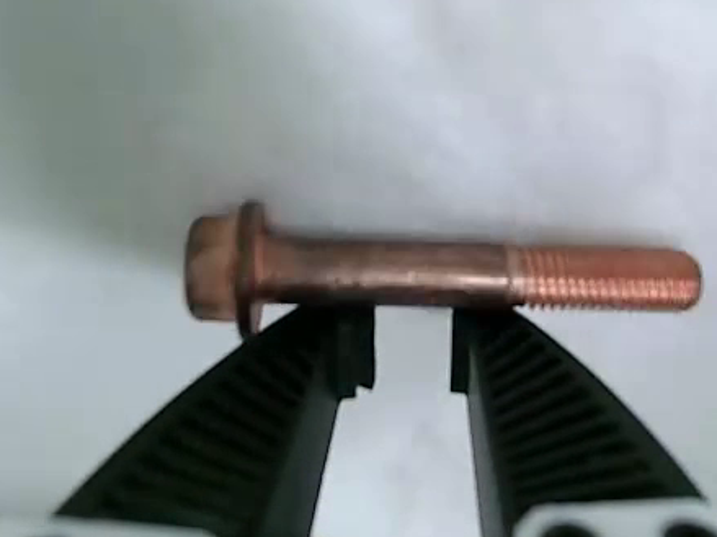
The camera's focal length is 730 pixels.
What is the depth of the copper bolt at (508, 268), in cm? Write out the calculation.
Real span ≈ 8.2 cm
Endpoints: (185, 268), (699, 268)
Apparent span = 699 - 185 = 514 px
Depth = focal length × real span / apparent span = 730 × 8.2 / 514 = 11.6 cm
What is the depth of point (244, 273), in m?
0.112
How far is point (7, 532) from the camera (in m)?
0.075
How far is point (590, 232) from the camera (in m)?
0.120
